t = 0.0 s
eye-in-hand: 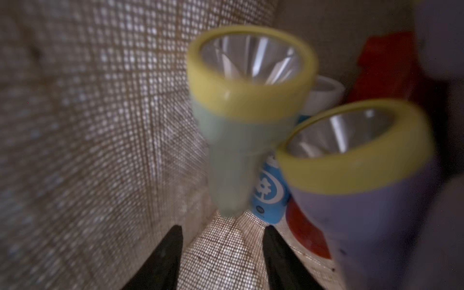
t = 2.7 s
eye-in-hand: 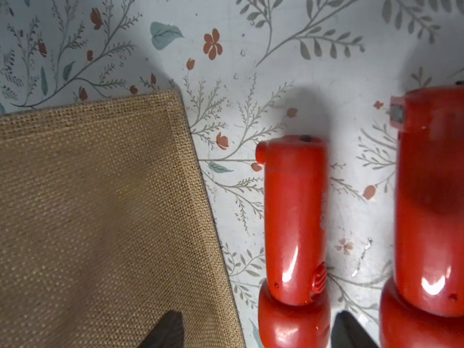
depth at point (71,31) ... 270 millimeters
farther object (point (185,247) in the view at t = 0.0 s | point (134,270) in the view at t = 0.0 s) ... Point (185,247) in the view at t = 0.0 s
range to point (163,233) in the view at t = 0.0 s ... 169 millimeters
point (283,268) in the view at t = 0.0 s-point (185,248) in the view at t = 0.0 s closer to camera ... Point (283,268) in the view at t = 0.0 s
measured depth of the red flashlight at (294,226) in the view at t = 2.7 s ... 142 millimeters
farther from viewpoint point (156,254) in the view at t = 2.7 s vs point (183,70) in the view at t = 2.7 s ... Point (183,70) in the view at t = 2.7 s
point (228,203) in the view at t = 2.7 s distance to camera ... 213 millimeters
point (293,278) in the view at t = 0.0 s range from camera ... 59 millimeters
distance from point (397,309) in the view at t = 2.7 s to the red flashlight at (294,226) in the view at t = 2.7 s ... 58 millimeters
